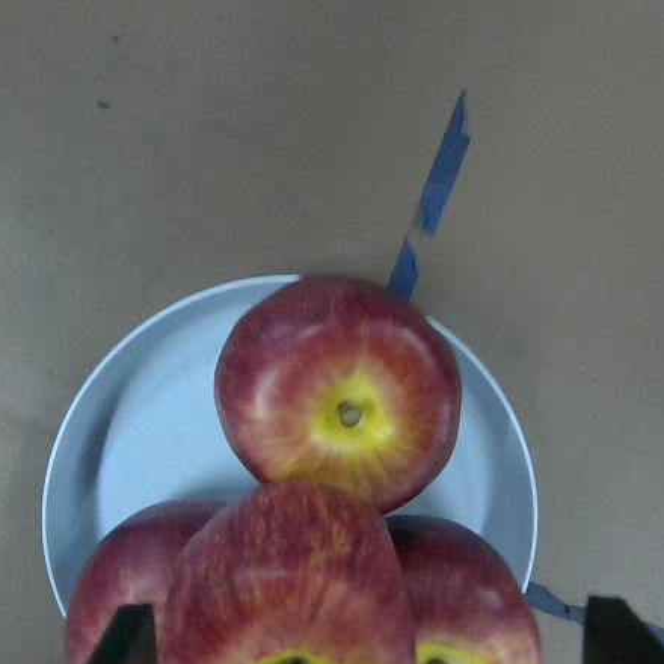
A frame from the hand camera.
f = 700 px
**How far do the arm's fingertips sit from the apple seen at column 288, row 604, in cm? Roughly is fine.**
My estimate: 2 cm.

